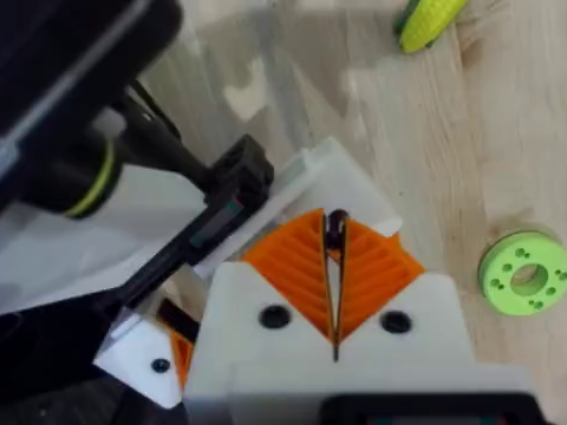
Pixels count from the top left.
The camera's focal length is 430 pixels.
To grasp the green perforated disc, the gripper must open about 86 millimetres.
